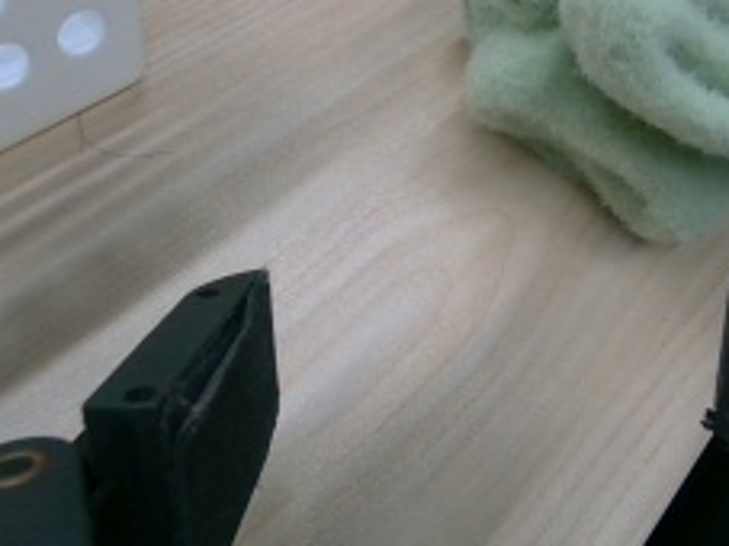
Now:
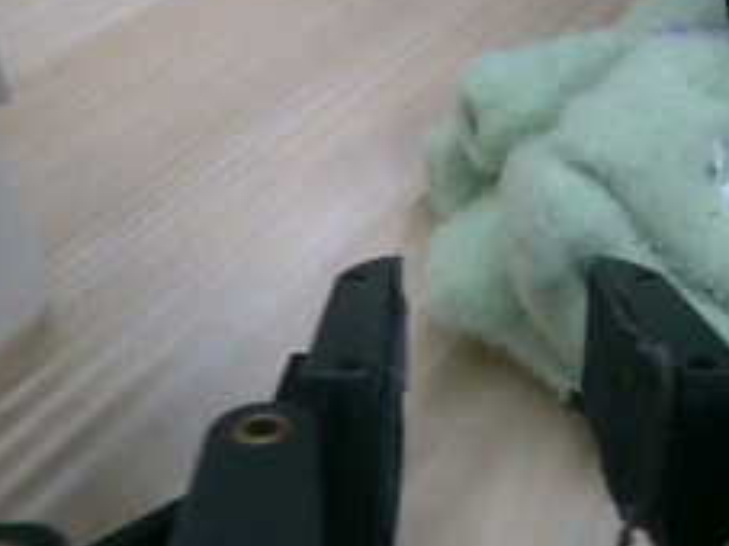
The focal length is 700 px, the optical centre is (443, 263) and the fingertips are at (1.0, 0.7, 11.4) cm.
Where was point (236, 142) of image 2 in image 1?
out of view
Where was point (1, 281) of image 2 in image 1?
[114, 28]
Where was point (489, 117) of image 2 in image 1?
out of view
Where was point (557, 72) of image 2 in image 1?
out of view
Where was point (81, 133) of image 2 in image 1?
out of view
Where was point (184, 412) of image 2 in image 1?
[249, 168]
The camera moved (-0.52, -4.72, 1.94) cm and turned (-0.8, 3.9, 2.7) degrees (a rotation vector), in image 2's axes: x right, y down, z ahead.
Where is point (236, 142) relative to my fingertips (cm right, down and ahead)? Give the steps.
In image 1: out of view, so can't triangulate
Depth ≈ 15.8 cm
Right of the camera = (x - centre x) × depth / focal length = (236 - 443) × 15.8 / 700 = -4.7 cm
Down from the camera = (y - centre y) × depth / focal length = (142 - 263) × 15.8 / 700 = -2.7 cm
From the fingertips = (right, down, depth) - fingertips = (-4.7, -2.7, 15.8) - (1.0, 0.7, 11.4) = (-5.7, -3.4, 4.4) cm
Would closing now pinch that exact spot? no
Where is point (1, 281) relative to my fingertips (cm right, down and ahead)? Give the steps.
In image 1: (114, 28)
Lens distortion: small
Corrected for the turn = (114, 28) rotated by (0.8, -3.9, -2.7) degrees = (40, 26)
Shift in y = 26 - 281 = -255 px
Pixels from centre = 26 - 263 = -237 px
Depth = (focal length × move down - pixels from centre × move ahead) / shift = (700 × (-4.72) - (-237) × 1.94) / (-255) = (-3304 - (-459.78)) / (-255) = -2844.22 / (-255) = 11.2 cm
Right of the camera = (x - centre x) × depth / focal length = (1 - 443) × 11.2 / 700 = -7.1 cm
Down from the camera = (y - centre y) × depth / focal length = (281 - 263) × 11.2 / 700 = 0.3 cm
From the fingertips = (right, down, depth) - fingertips = (-7.1, 0.3, 11.2) - (1.0, 0.7, 11.4) = (-8.1, -0.4, -0.2) cm
Would closing now pinch that exact spot? no
